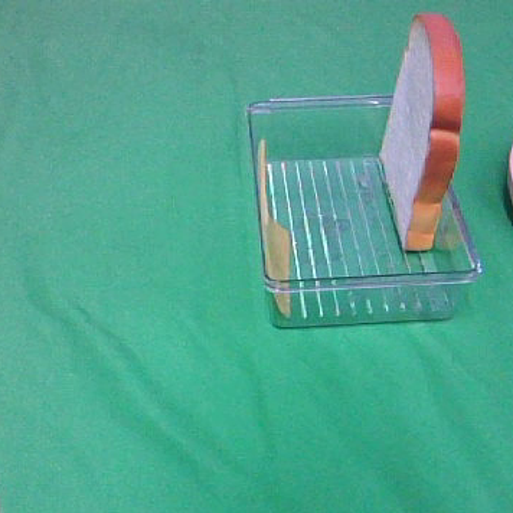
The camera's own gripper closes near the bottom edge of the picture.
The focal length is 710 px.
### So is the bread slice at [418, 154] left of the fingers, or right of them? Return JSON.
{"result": "right"}

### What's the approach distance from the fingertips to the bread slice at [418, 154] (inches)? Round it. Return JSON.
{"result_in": 14}

